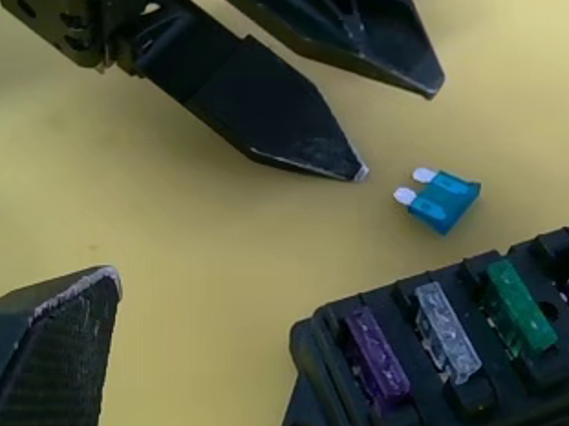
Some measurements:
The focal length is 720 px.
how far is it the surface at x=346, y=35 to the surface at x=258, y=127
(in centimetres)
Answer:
6.0 centimetres.
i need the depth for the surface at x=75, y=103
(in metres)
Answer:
0.231 metres.
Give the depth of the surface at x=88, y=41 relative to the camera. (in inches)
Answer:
7.2 inches.
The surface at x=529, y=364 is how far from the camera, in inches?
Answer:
5.6 inches.
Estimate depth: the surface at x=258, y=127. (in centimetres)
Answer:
21.0 centimetres.
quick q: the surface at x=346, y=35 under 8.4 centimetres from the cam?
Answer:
No.
